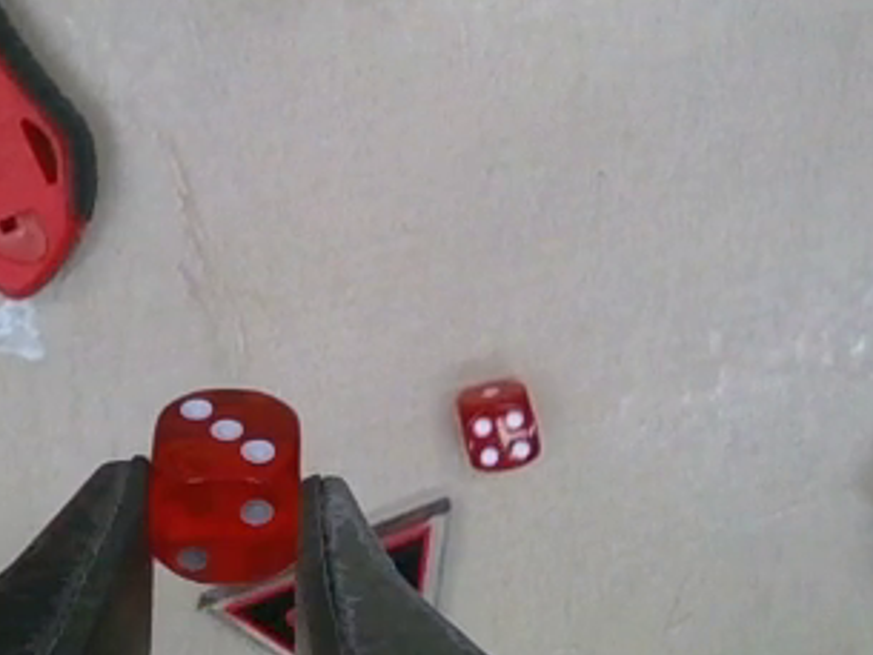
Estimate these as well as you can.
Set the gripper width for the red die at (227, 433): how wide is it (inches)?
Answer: About 0.7 inches.
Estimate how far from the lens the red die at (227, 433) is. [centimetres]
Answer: Around 14.8 centimetres.
